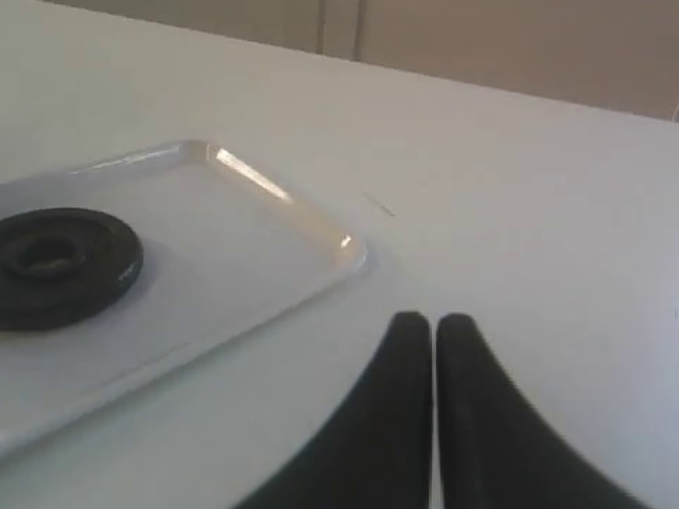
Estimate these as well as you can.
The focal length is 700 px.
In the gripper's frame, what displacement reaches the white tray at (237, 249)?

4.4 inches left; 4.6 inches down; 11.2 inches forward

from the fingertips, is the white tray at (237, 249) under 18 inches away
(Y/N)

Y

